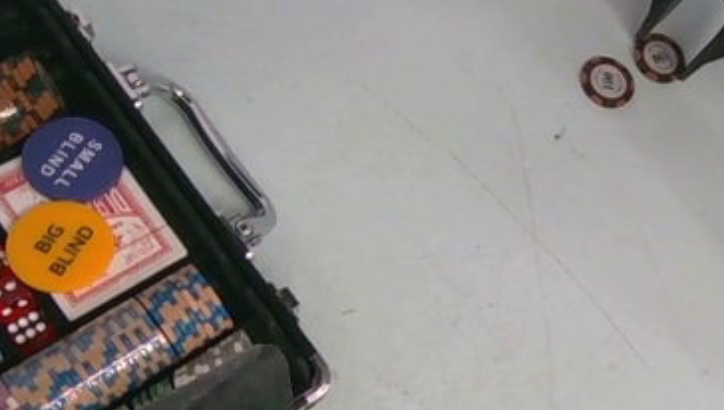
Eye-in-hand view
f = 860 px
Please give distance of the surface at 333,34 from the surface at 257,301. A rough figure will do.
20 centimetres
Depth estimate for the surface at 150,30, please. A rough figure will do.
56 centimetres
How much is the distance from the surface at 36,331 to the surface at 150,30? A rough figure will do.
20 centimetres
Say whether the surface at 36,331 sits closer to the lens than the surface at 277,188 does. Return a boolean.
True
